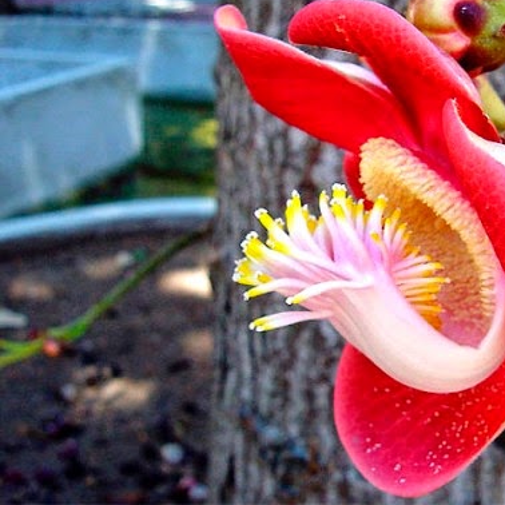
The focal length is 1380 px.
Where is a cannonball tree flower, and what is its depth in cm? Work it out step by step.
Location: (412, 243)
Opposite edges: (335, 3), (480, 452)
Size in pixels = sqrt((480 - 335)^2 + (452 - 3)^2) = 472 px
Real size: about 9.8 cm
Distance = focal length * real size / size in pixels = 1380 * 9.8 / 472 = 28.7 cm
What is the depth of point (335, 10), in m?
0.27
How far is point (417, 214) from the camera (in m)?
0.30
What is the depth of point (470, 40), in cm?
29.4
